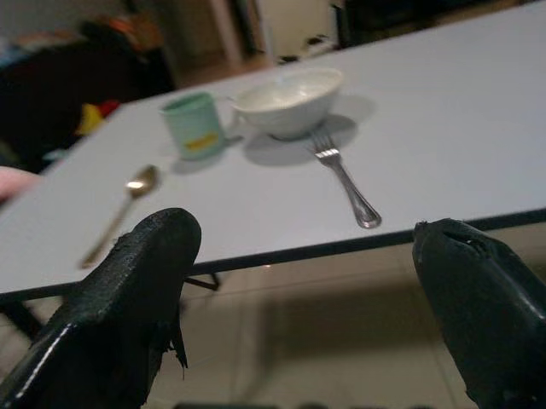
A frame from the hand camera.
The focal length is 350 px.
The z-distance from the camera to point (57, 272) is fifteen inches.
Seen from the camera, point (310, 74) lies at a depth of twenty-one inches.
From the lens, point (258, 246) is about thirteen inches away.
